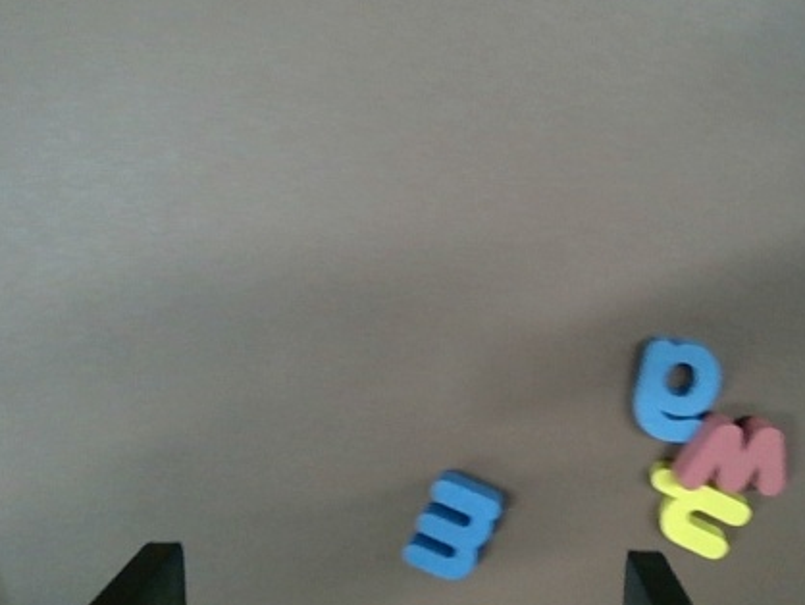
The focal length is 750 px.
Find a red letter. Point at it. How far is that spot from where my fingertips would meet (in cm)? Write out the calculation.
Where the fingertips would meet: at (405, 585), depth ~ 16.4 cm
Red letter: at (732, 457), depth ~ 23.2 cm
Ahead = object depth - fingertip depth = 23.2 - 16.4 = 6.8 cm
Right of the fingertips ~ 9.8 cm
Down from the fingertips ~ -1.4 cm
Total distance = sqrt(ahead**2 + right**2 + down**2) = sqrt(6.8**2 + 9.8**2 + (-1.4)**2) = 12.0 cm
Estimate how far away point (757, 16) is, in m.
0.211
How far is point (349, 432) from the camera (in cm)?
26.0
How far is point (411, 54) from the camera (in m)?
0.226
